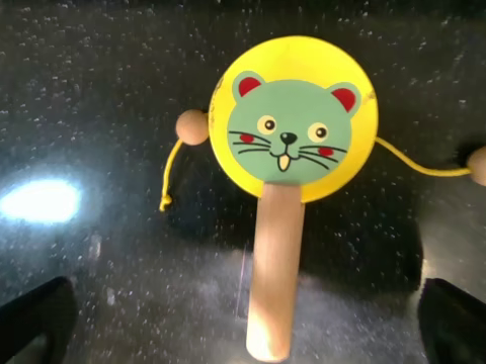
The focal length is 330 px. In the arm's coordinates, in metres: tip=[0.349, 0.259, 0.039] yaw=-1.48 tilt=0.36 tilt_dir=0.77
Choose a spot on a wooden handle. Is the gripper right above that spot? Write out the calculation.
Wooden handle: pixel (272, 273)
Where the gripper would land: (240, 265)
Error right in the picture ~ 0.014 m
Error up in the picture ~ 0.008 m (measured parallel to the ground, though from here the point appears below the landing spot)
Picture right, in the arm's axes = (cos(yaw), sin(yaw)) = (cos(-1.48), sin(-1.48)) = (0.091, -0.996)
Picture up, in the arm's axes = (-sin(yaw), cos(yaw)) = (0.996, 0.091)
Move = error right * picture right + error up * picture up = 0.014 * (0.091, -0.996) + 0.008 * (0.996, 0.091) = (0.009, -0.013) m
Goal = tip + move = (0.349, 0.259) + (0.009, -0.013) = (0.358, 0.246) m
Distance to move = sqrt(0.009**2 + (-0.013)**2) = 0.016 m
Lined up (within 0.02 m)? 0.016 < 0.02, so yes
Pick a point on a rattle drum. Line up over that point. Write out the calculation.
Rattle drum: pixel (290, 120)
Where the gripper would land: (240, 265)
Error right in the picture ~ 0.016 m
Error up in the picture ~ 0.052 m
Picture right, in the arm's axes = (cos(yaw), sin(yaw)) = (cos(-1.48), sin(-1.48)) = (0.091, -0.996)
Picture up, in the arm's axes = (-sin(yaw), cos(yaw)) = (0.996, 0.091)
Move = error right * picture right + error up * picture up = 0.016 * (0.091, -0.996) + 0.052 * (0.996, 0.091) = (0.053, -0.011) m
Goal = tip + move = (0.349, 0.259) + (0.053, -0.011) = (0.402, 0.248) m
Distance to move = sqrt(0.053**2 + (-0.011)**2) = 0.054 m
Lined up before moving (within 0.02 m)? 0.054 >= 0.02, so no
